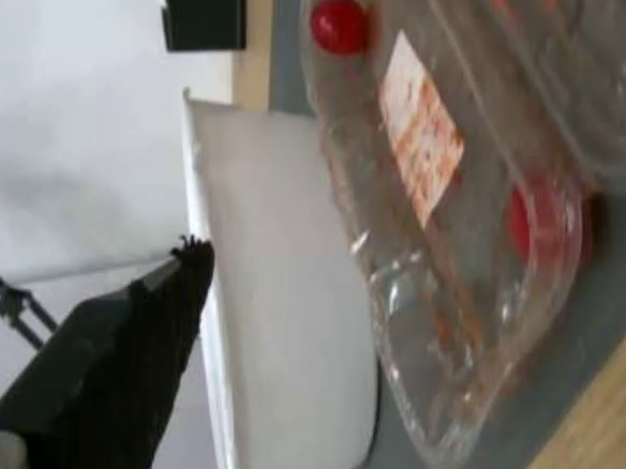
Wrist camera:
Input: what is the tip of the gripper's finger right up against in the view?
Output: the rim of a smooth open container
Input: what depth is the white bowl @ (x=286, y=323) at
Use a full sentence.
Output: The white bowl @ (x=286, y=323) is at a depth of 27.8 cm.
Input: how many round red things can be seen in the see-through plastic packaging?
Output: two
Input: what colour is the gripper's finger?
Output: black
